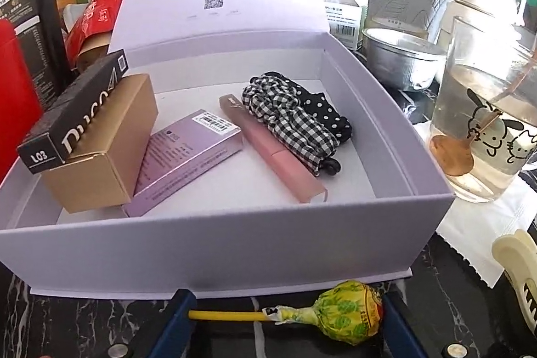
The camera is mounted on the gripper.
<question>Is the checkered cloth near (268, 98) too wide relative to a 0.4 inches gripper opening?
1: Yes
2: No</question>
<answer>1</answer>
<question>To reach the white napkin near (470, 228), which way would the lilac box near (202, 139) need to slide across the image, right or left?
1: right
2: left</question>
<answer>1</answer>
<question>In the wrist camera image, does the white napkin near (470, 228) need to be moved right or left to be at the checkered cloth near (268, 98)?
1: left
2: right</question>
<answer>1</answer>
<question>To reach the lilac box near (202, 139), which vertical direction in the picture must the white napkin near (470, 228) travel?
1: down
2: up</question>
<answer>2</answer>
